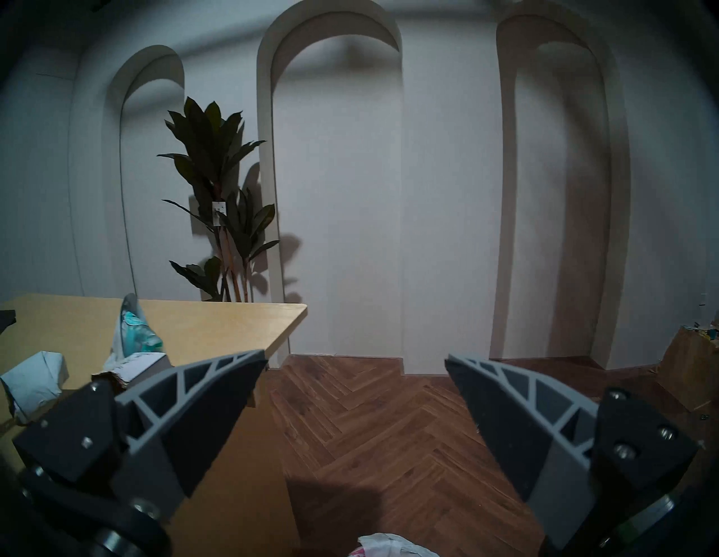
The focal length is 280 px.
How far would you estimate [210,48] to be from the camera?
1.345 meters

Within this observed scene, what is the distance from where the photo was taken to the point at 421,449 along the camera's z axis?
1053mm

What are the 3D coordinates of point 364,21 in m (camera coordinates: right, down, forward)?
(0.052, -1.526, 1.386)

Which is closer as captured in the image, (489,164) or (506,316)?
(489,164)

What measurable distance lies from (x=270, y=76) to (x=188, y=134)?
70.2 centimetres

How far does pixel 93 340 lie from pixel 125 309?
0.212 metres

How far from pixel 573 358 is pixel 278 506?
193.5 cm

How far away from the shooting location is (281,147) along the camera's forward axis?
1623mm

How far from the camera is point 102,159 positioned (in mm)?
1597

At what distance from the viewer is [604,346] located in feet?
4.829

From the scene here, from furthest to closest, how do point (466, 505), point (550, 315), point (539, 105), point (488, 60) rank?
point (550, 315) → point (539, 105) → point (488, 60) → point (466, 505)

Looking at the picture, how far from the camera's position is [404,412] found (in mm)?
1282

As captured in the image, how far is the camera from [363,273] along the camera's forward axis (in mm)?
1725

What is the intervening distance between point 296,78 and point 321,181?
0.648 meters

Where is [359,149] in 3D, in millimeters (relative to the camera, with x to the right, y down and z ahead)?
(19, -755, 1564)

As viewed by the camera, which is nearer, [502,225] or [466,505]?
[466,505]

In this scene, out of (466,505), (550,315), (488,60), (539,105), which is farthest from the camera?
(550,315)

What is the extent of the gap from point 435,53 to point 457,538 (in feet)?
6.584

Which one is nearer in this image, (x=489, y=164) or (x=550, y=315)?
(x=489, y=164)

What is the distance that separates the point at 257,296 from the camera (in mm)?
1645

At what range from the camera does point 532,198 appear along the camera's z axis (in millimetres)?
1496

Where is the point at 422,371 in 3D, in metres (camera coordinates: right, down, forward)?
(0.397, 0.554, 1.608)

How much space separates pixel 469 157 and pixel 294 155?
100.7 cm
